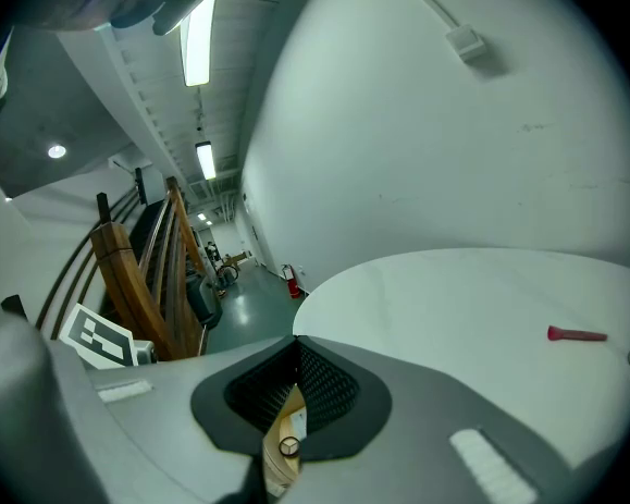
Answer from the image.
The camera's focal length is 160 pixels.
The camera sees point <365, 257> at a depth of 0.89 meters.
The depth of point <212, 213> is 3.90 meters.
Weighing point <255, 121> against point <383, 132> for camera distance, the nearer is point <383, 132>.
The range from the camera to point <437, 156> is 0.41 meters.
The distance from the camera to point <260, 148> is 1.60 meters.
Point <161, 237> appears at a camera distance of 1.35 meters.
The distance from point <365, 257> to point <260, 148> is 1.63 meters.
